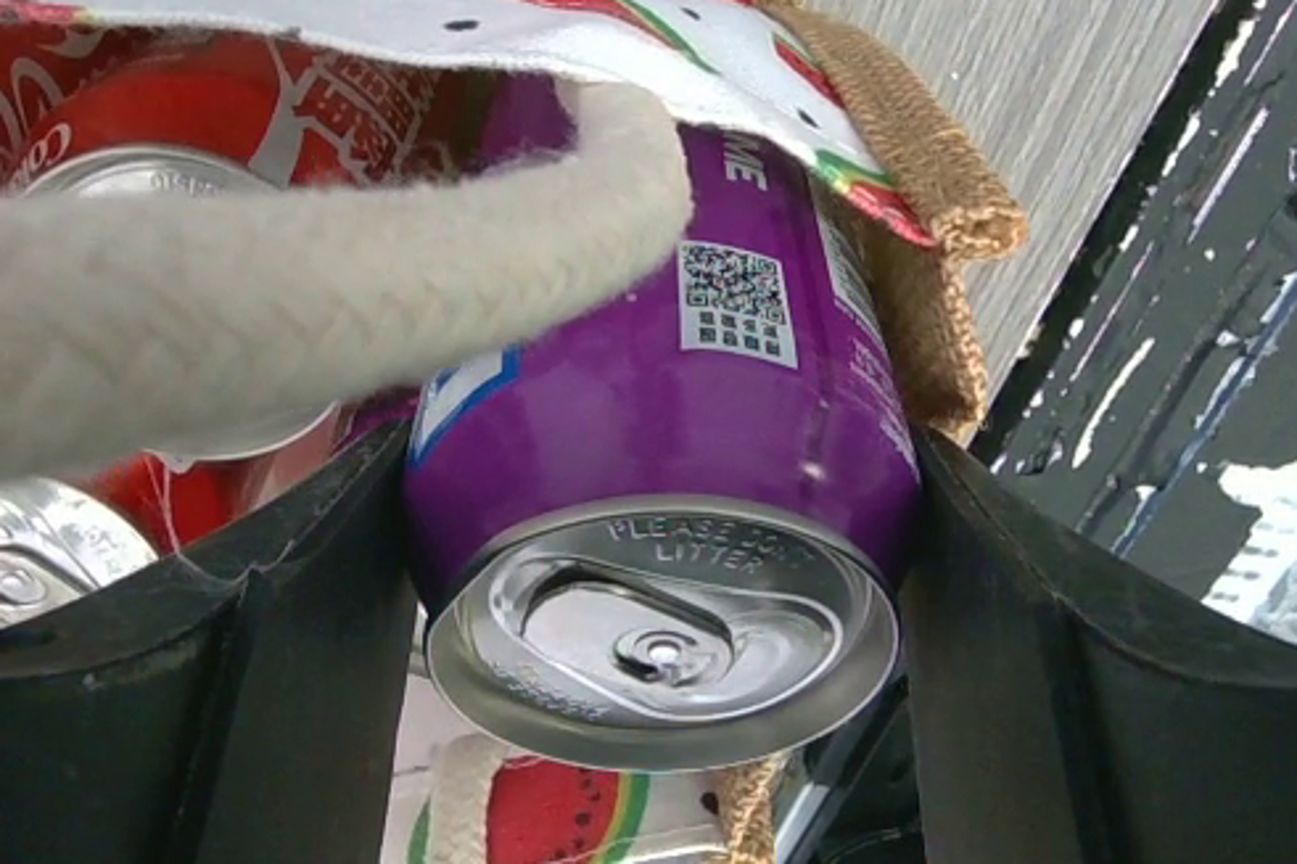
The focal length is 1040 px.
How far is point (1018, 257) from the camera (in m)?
0.296
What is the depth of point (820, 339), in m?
0.113
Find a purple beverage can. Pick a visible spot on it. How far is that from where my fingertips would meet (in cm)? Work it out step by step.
Where the fingertips would meet: pixel (655, 448), depth ≈ 14.9 cm
Purple beverage can: pixel (661, 495), depth ≈ 9.9 cm
Forward = object depth - fingertip depth = 9.9 - 14.9 = -5.0 cm
Right of the fingertips ≈ 0.1 cm
Down from the fingertips ≈ -0.1 cm
Total distance = √(forward² + right² + down²) = √((-5.0)² + 0.1² + (-0.1)²) = 5.0 cm
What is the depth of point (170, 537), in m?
0.181
